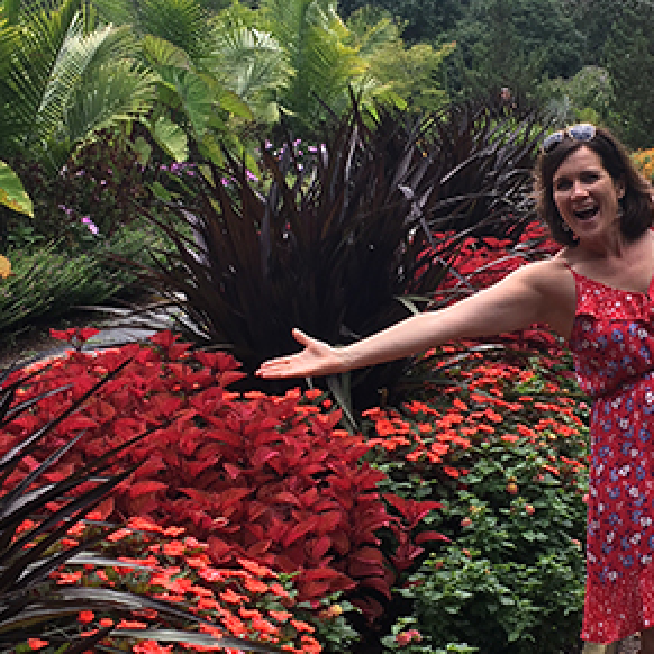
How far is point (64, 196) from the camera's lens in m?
9.67

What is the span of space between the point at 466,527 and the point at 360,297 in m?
1.42

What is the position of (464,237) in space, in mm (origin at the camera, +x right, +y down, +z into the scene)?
(790, -517, 6515)

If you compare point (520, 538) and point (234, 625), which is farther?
point (520, 538)

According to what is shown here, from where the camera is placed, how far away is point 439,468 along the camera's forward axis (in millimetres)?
4047

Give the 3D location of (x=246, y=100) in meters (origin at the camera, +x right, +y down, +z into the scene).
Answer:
(-0.86, -2.44, 12.28)

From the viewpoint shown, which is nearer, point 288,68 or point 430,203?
point 430,203

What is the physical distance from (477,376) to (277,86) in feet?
27.8

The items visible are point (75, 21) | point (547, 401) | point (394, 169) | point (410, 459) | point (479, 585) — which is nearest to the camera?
point (479, 585)

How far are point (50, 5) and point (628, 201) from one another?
9154 mm

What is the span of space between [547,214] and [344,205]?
186 cm

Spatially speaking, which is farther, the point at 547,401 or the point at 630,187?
the point at 547,401

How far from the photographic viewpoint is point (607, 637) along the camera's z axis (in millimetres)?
2657

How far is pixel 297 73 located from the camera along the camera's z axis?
13739 mm

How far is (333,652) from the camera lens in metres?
2.97

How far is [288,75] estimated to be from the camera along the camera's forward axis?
44.0 ft

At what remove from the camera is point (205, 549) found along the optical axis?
2.81 meters

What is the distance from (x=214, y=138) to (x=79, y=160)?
154cm

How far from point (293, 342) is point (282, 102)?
1033 centimetres

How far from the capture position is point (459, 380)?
15.8 ft

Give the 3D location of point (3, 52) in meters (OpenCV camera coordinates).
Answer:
(-2.39, -2.03, 8.58)

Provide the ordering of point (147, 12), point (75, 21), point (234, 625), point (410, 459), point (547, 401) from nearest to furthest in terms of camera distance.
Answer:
point (234, 625) → point (410, 459) → point (547, 401) → point (75, 21) → point (147, 12)

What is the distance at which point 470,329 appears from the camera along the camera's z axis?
9.41ft
